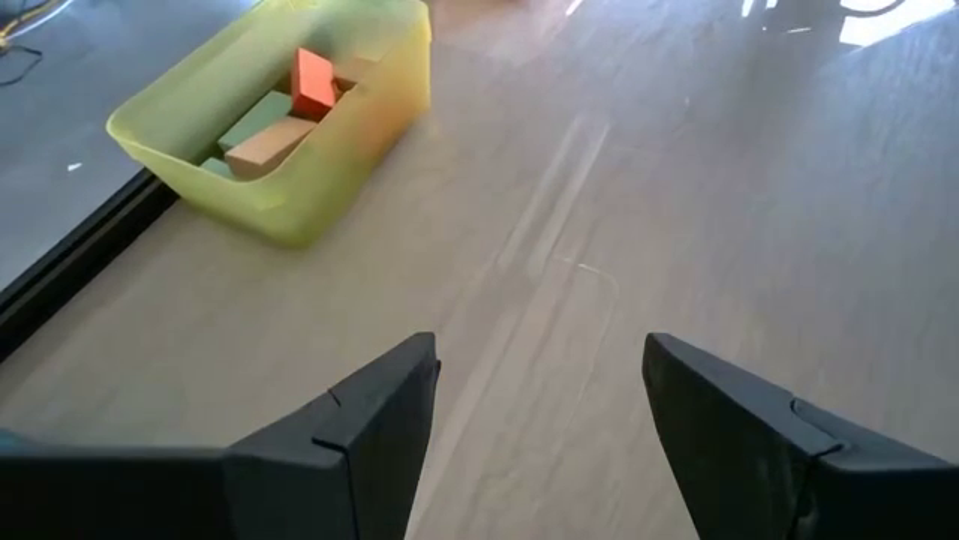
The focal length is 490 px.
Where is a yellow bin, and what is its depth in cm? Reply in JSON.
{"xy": [168, 125], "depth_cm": 31.0}
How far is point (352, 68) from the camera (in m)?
0.377
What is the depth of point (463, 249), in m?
0.297
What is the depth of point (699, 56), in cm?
38.6
